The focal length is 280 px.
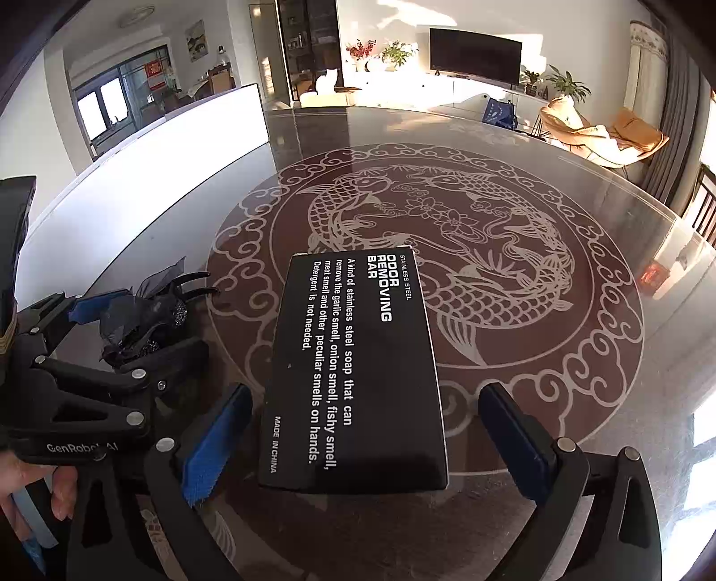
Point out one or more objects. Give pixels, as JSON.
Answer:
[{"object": "round glass table", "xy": [581, 277]}]

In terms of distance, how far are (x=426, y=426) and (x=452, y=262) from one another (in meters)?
0.117

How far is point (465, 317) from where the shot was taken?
0.471 feet

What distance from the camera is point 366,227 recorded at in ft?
0.640

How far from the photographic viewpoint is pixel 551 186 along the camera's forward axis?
238mm

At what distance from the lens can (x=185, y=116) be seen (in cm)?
21.6

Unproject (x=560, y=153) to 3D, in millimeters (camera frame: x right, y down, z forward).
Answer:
(327, -255, 315)

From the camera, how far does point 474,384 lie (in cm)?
12.0

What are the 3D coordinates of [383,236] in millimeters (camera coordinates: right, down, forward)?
(14, -49, 188)

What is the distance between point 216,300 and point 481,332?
163 millimetres

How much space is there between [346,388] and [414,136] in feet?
1.186

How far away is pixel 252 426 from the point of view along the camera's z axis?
114mm

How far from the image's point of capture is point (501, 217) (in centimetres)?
19.8

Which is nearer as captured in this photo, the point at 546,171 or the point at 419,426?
the point at 419,426

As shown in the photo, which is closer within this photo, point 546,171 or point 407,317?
point 407,317

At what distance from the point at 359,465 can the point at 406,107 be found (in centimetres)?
305.7

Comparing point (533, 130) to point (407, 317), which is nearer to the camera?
point (407, 317)

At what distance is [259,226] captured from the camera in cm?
20.9
